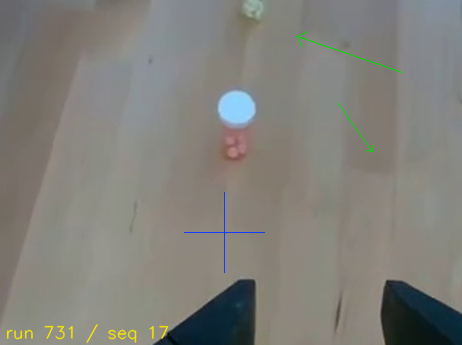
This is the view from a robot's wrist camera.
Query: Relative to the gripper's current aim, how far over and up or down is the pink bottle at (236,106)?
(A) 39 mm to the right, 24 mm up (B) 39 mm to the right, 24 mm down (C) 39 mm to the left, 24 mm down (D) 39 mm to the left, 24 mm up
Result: D
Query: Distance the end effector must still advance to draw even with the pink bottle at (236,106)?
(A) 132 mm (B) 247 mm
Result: B
